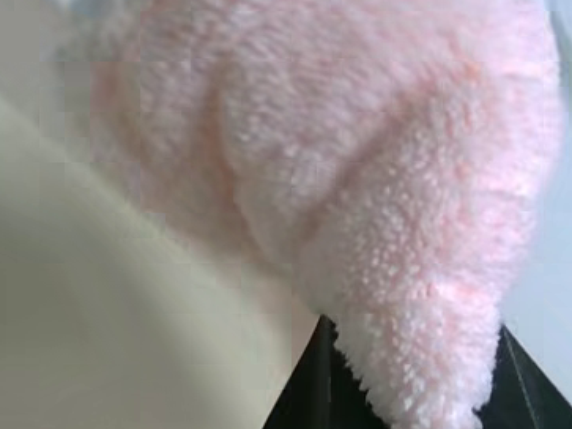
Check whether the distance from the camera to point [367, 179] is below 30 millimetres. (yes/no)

no

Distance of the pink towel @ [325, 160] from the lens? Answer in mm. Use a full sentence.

From the lens, the pink towel @ [325, 160] is about 71 millimetres away.

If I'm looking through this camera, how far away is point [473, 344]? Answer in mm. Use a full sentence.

From the lens, point [473, 344] is about 61 millimetres away.

